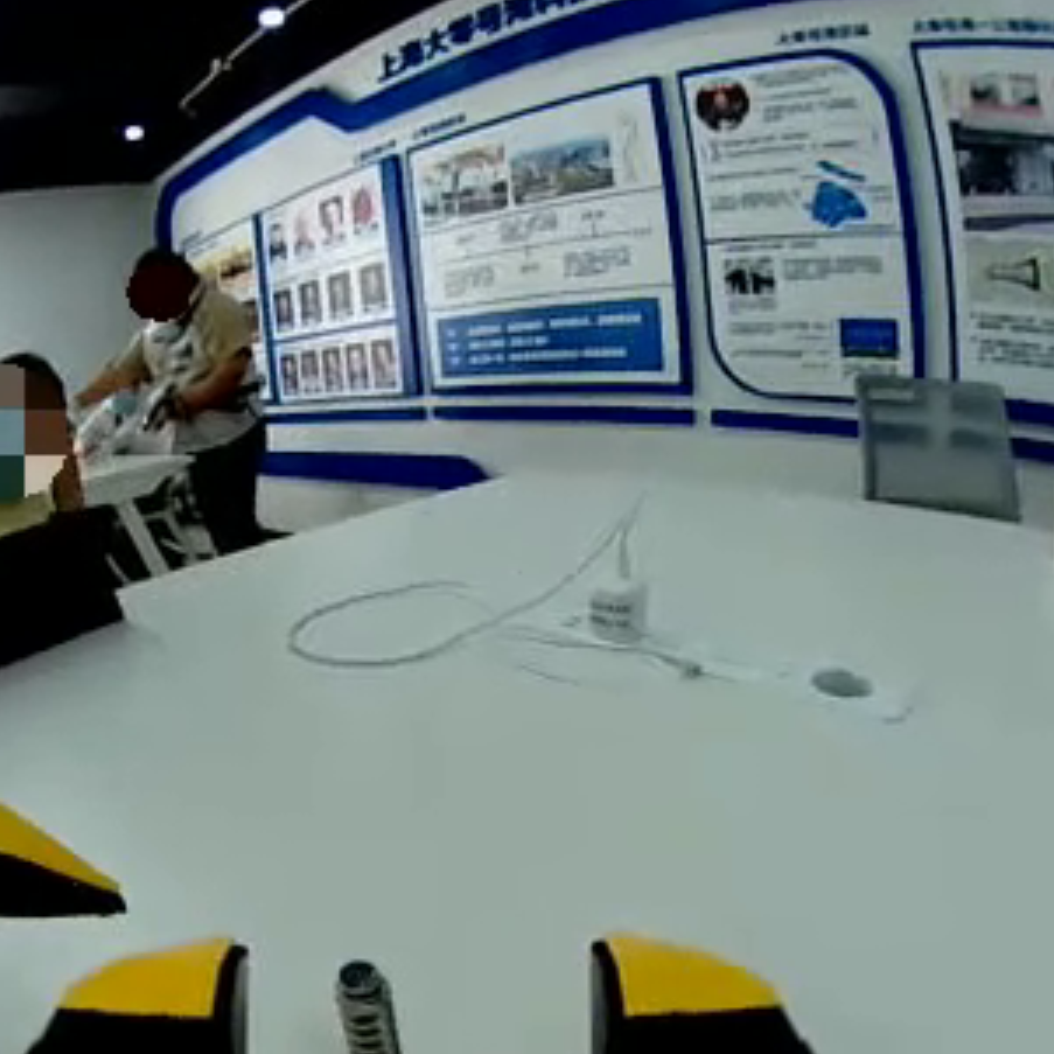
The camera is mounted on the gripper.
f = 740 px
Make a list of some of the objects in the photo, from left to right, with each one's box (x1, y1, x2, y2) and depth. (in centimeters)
- white power adapter: [588, 536, 648, 644]; 50.2 cm
- gray office chair: [858, 375, 1022, 522]; 142.8 cm

